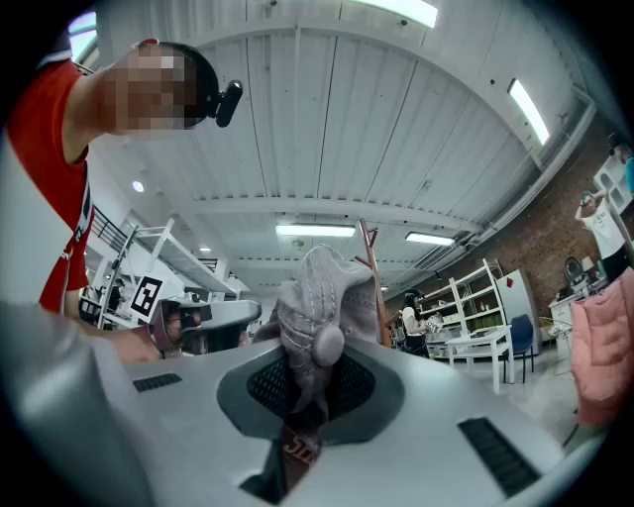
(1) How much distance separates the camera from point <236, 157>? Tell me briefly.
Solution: Approximately 145 centimeters.
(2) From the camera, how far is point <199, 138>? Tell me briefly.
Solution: Its depth is about 114 centimeters.
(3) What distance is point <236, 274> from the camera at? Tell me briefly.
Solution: It's 376 centimeters away.
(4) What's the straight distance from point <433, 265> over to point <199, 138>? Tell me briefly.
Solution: About 556 centimeters apart.
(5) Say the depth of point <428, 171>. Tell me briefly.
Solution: It's about 162 centimeters away.
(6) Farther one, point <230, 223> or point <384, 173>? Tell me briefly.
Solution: That would be point <230, 223>.
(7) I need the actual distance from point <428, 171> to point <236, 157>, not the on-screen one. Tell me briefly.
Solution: Just about 249 centimeters.
